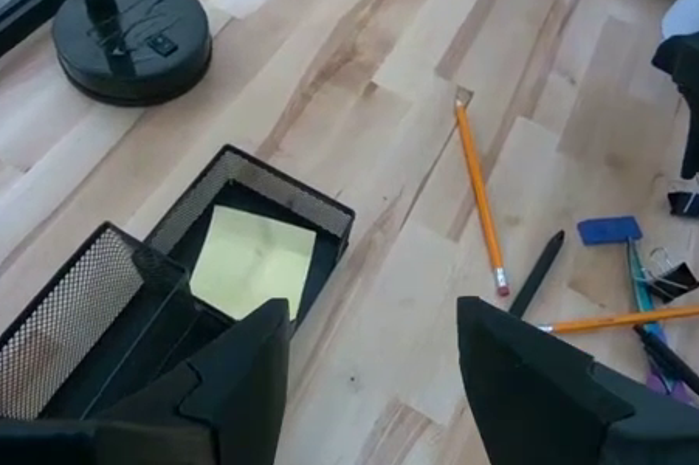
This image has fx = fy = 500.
Input: For a person facing the camera, which one is on their left, the orange pencil seen at (459, 106) or the black pen seen at (656, 349)?
[1] the orange pencil
[2] the black pen
Output: [2] the black pen
Input: If columns are counted from the image's right edge, is the black pen seen at (656, 349)'s column number minus the orange pencil seen at (459, 106)'s negative or positive?
[1] negative
[2] positive
Output: [1] negative
Input: Scanning the photo from top to bottom, do you reach the orange pencil seen at (459, 106) before the black pen seen at (656, 349)?
[1] no
[2] yes
Output: [2] yes
